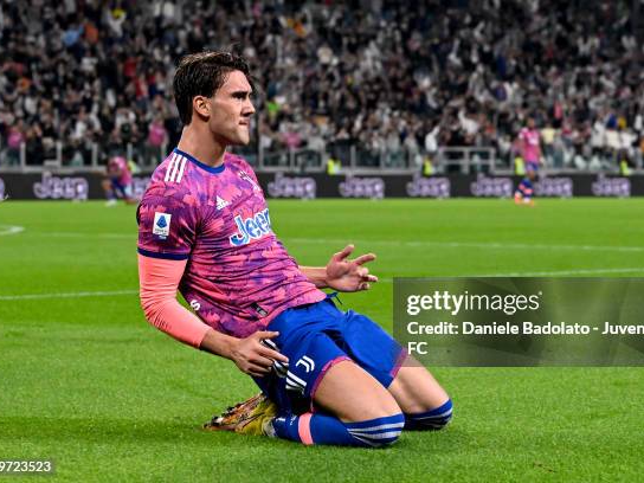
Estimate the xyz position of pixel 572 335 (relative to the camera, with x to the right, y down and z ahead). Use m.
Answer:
(1.16, 0.44, 6.28)

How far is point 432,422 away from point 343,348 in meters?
0.54

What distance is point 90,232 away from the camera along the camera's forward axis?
77.1ft

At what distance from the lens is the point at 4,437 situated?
20.0 feet

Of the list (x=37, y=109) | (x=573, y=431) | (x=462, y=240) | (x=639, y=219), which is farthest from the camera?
(x=37, y=109)

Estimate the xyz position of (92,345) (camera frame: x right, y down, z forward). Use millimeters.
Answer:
(-1617, 731, 9585)

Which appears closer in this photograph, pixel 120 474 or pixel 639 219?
pixel 120 474

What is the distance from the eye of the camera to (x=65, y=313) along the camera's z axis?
11619 mm

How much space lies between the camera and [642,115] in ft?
153

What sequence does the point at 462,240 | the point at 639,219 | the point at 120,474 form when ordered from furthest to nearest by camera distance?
the point at 639,219, the point at 462,240, the point at 120,474

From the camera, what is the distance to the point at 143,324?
10.9 metres

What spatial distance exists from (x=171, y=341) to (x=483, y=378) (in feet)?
8.69

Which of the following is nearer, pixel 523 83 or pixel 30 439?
pixel 30 439

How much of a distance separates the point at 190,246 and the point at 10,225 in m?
20.4

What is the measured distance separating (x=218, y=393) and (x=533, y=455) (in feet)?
7.72

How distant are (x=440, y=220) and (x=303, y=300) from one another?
2167 cm

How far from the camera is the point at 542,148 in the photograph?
1693 inches

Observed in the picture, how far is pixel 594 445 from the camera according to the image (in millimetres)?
5928

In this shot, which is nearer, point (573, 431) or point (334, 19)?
point (573, 431)

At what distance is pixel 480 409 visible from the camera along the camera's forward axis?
23.0 ft

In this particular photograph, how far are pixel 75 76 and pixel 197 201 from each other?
34.7m

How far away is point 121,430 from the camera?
634cm

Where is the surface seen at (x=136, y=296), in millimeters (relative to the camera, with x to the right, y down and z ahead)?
(-1771, 526, 12977)
